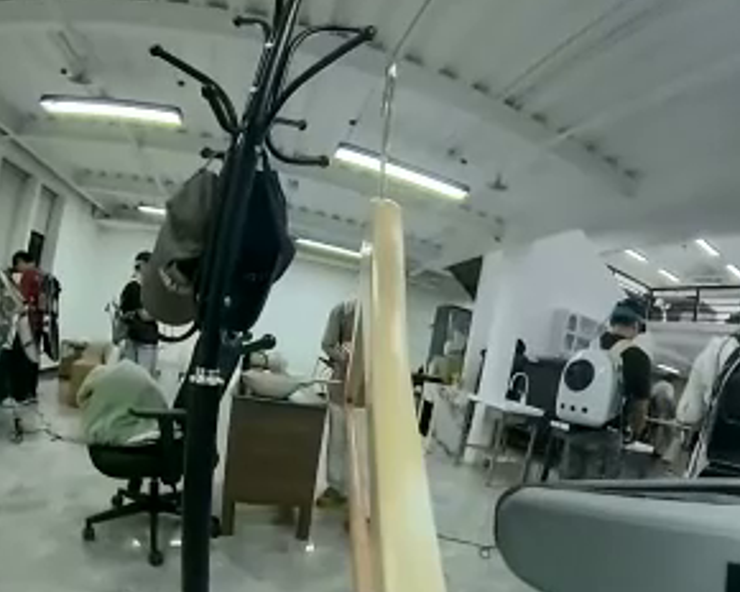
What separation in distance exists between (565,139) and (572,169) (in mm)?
493

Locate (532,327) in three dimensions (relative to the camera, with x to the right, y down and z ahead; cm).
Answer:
(197.9, 32.8, 452.1)

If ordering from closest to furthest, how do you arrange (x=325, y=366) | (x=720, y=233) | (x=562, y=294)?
(x=325, y=366), (x=720, y=233), (x=562, y=294)

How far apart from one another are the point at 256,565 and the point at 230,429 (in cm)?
68.6

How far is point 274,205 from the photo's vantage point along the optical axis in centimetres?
67.0

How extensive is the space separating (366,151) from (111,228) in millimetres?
4668

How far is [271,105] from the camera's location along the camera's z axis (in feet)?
2.161

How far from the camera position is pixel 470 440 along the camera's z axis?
13.505 ft

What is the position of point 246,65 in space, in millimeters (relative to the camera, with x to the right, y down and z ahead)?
(-915, -1758, 2827)

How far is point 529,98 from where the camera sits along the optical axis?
262.6 centimetres

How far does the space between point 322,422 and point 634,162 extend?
10.395 ft

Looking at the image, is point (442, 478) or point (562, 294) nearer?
point (442, 478)

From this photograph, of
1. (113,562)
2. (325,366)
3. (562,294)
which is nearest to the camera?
(113,562)

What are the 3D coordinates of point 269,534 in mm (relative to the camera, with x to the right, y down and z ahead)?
(-595, 1291, 1838)

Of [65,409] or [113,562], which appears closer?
[113,562]

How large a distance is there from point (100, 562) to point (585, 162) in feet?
13.373

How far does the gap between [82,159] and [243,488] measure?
5.073 metres

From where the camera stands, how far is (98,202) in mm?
5676

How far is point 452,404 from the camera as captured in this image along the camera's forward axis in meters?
4.404

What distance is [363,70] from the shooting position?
8.042ft

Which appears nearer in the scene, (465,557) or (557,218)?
(465,557)

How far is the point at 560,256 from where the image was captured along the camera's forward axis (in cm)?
464.5

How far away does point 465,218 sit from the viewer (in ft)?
16.082
